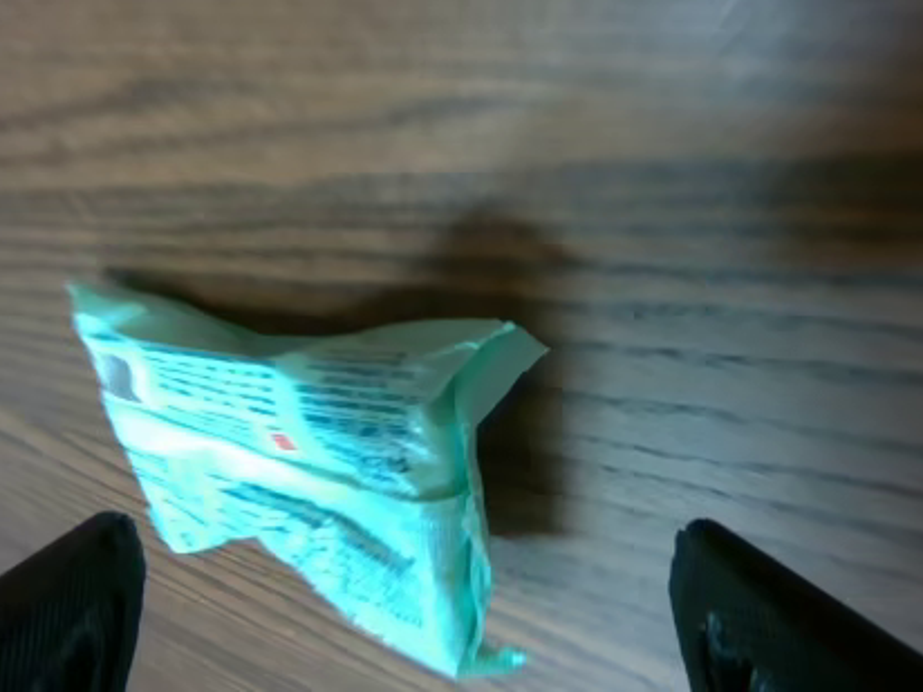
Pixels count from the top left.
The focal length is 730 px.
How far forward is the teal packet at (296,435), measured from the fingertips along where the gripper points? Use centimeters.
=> Around 4.2 cm to go.
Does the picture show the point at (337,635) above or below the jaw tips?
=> The point at (337,635) appears below the jaw tips in the picture.
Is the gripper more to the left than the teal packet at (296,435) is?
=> no
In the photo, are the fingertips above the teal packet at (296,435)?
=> No.
